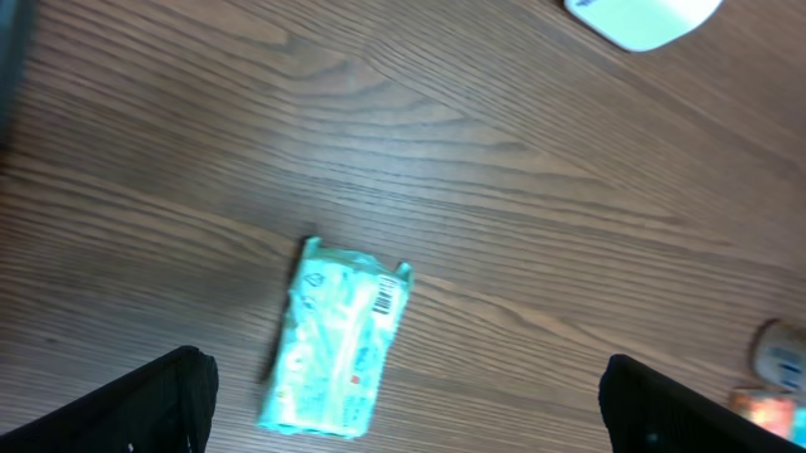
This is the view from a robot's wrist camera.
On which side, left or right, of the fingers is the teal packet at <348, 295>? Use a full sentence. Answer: With respect to the fingers, the teal packet at <348, 295> is located on the left.
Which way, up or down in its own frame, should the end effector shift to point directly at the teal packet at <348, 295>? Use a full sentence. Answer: In the end effector's frame, the vertical direction toward the teal packet at <348, 295> is down.
